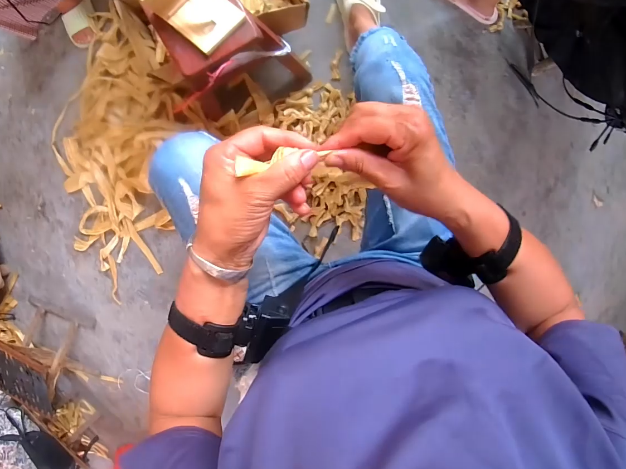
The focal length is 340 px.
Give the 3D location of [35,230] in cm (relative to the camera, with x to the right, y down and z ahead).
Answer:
(-97.7, -2.1, 92.9)

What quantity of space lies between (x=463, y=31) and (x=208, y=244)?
937 mm

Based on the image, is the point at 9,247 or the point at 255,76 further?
the point at 9,247

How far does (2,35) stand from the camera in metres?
0.728

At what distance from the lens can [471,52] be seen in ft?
2.598

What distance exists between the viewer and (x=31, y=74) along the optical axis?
2.555ft

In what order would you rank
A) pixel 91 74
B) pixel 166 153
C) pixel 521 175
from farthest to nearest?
pixel 521 175
pixel 91 74
pixel 166 153

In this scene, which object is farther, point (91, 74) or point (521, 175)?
point (521, 175)

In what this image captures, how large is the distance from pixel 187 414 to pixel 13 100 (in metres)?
1.243

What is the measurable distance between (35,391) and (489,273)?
4.016 ft

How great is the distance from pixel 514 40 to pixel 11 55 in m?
1.694

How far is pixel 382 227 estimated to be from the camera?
0.481 metres

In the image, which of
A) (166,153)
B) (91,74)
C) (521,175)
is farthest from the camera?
(521,175)

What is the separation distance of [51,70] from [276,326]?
1063 millimetres

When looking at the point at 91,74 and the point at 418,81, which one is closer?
the point at 418,81

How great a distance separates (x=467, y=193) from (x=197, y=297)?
238 mm

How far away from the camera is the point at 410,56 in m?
0.400

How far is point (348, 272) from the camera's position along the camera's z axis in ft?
1.379

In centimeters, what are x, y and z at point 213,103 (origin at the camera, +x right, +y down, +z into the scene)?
(-21.2, -29.8, 70.5)

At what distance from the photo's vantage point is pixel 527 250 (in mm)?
274

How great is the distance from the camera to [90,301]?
980 millimetres

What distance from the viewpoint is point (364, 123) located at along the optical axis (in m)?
0.242

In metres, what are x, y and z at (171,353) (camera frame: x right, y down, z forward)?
(-0.125, 0.111, 0.281)
